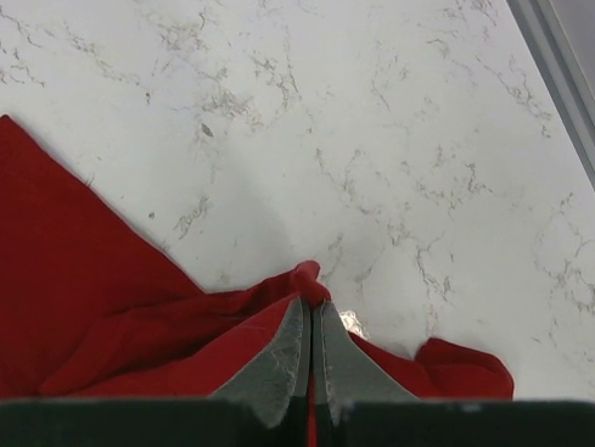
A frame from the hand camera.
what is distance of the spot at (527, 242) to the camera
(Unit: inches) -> 15 inches
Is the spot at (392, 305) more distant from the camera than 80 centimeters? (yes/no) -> no
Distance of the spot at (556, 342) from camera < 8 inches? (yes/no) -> no
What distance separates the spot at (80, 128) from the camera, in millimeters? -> 391 millimeters
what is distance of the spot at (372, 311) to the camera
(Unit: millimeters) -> 367 millimeters
